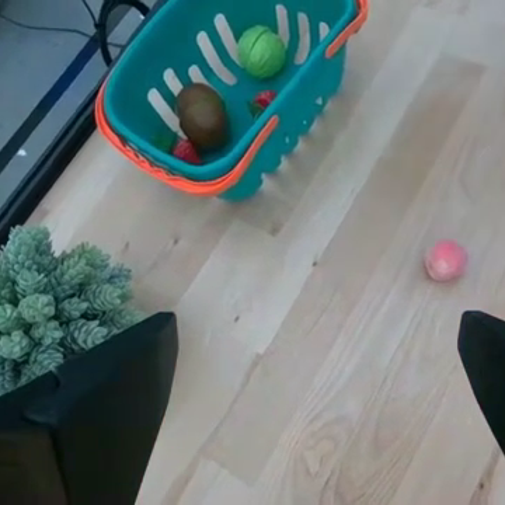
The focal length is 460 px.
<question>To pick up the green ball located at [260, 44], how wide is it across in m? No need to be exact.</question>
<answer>Roughly 0.05 m.</answer>
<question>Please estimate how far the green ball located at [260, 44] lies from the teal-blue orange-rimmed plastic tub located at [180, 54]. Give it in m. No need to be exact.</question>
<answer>Just about 0.08 m.</answer>
